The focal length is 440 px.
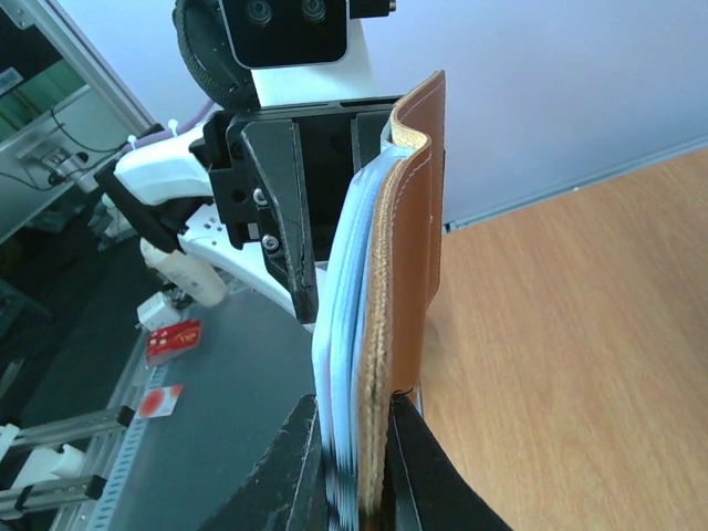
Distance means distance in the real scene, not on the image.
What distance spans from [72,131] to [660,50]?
92.6cm

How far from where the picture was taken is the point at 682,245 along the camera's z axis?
511 mm

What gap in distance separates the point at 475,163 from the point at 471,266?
0.185 m

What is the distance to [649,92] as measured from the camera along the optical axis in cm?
62.0

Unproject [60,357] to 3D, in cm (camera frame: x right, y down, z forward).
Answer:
(-191.0, 62.8, 283.1)

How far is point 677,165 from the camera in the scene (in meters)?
0.594

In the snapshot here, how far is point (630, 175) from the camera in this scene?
62.0 cm

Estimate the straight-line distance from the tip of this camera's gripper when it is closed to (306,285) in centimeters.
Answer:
4.3

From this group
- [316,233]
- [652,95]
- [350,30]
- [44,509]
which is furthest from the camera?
[44,509]

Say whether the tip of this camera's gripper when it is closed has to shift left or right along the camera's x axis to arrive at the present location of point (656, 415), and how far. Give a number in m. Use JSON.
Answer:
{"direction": "right", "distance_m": 0.287}

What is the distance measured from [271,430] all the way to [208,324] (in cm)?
30.4

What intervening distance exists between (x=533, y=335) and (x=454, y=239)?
21.9 centimetres

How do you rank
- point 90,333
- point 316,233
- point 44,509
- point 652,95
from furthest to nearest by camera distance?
point 90,333
point 44,509
point 652,95
point 316,233

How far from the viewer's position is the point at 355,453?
0.221ft

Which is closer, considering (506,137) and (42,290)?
(506,137)

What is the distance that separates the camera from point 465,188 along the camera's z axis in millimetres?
746

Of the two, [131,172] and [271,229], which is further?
[131,172]

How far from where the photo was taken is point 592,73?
1.984 feet

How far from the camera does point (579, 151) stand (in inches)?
27.09

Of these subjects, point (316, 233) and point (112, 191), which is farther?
point (112, 191)

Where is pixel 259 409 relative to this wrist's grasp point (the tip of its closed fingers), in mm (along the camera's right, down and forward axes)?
(-133, 179, 532)

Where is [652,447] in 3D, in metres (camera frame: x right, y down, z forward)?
(0.273, 0.168, 0.390)

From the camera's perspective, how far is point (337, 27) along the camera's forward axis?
153 mm

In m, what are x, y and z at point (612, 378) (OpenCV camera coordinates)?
(0.270, 0.120, 0.445)

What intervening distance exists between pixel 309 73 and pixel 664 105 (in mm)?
675

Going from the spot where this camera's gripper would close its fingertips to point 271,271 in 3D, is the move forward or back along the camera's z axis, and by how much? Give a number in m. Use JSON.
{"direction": "forward", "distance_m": 0.085}
